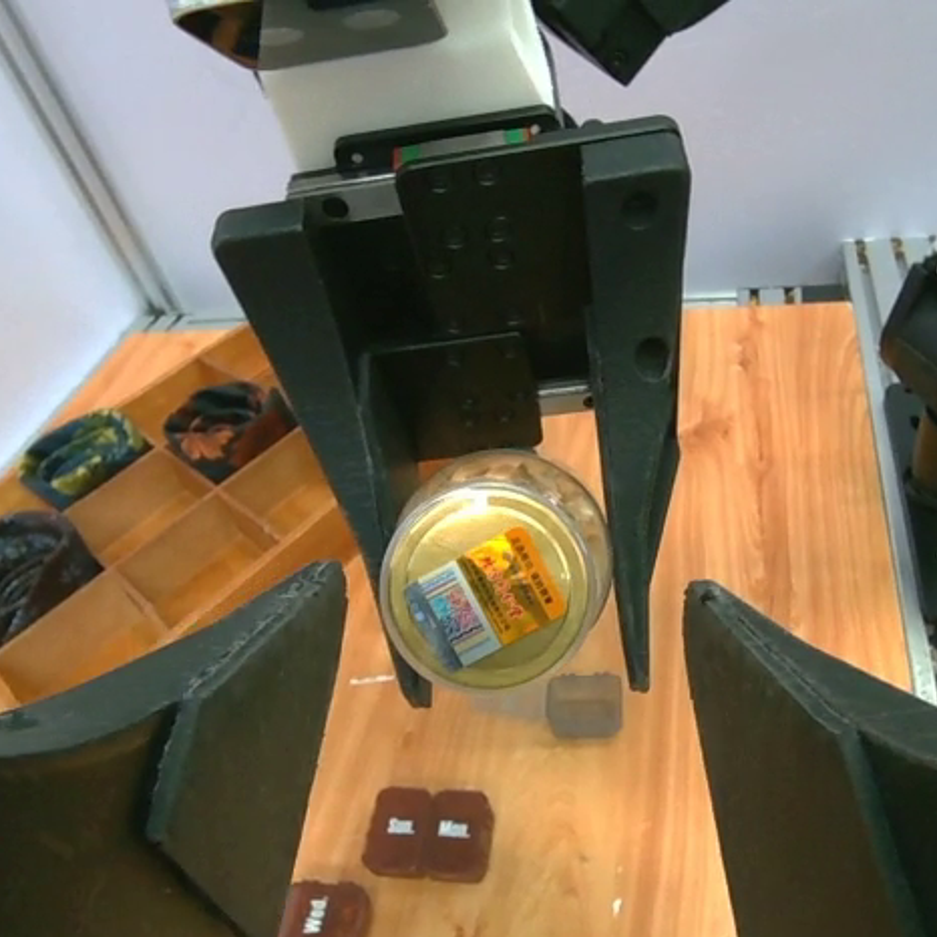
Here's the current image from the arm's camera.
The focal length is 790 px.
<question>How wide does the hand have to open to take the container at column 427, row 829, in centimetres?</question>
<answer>3.7 cm</answer>
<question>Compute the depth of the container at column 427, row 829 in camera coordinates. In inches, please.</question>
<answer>About 14.5 in.</answer>
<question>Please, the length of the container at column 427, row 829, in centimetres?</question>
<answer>close to 5.9 cm</answer>
